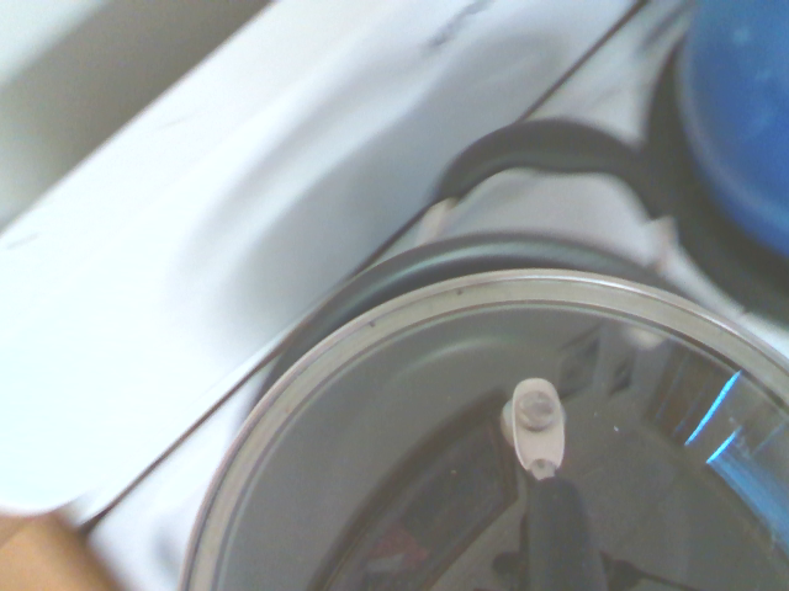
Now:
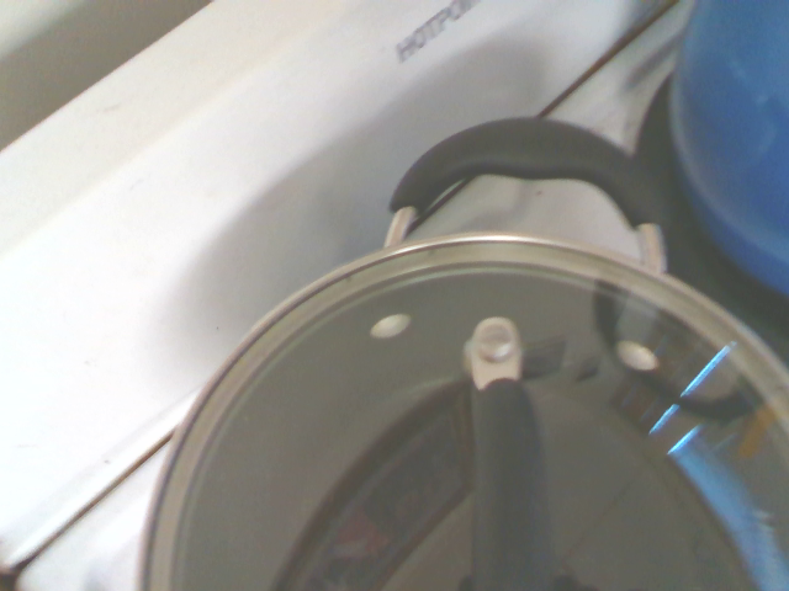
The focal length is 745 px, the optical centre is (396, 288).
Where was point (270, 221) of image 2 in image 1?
[312, 209]
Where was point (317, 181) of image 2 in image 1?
[353, 170]
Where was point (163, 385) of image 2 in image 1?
[223, 357]
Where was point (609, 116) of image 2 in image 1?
[622, 81]
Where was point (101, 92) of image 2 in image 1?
[159, 109]
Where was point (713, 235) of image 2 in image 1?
[719, 201]
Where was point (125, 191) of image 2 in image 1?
[188, 200]
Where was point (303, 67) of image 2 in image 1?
[340, 73]
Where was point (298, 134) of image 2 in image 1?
[337, 133]
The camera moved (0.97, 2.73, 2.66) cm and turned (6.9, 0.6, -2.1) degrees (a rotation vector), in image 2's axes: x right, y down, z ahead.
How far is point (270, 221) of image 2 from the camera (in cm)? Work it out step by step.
Match in image 1: (312, 209)
Lens distortion: small
Corrected for the turn = (312, 209) rotated by (-6.9, -0.6, 2.1) degrees = (306, 296)
Parallax in y = 296 - 221 = 75 px
Pixels from centre = 296 - 288 = 8 px
Depth = (focal length * move down - pixels from centre * move ahead) / parallax = (745 * 2.73 - 8 * 2.66) / 75 = (2033.85 - 21.28) / 75 = 2012.57 / 75 = 26.8 cm
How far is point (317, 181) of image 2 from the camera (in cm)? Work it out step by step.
Match in image 1: (353, 170)
Lens distortion: small
Corrected for the turn = (353, 170) rotated by (-6.9, -0.6, 2.1) degrees = (348, 259)
Parallax in y = 259 - 181 = 78 px
Pixels from centre = 259 - 288 = -29 px
Depth = (focal length * move down - pixels from centre * move ahead) / parallax = (745 * 2.73 - (-29) * 2.66) / 78 = (2033.85 - (-77.14)) / 78 = 2110.99 / 78 = 27.1 cm
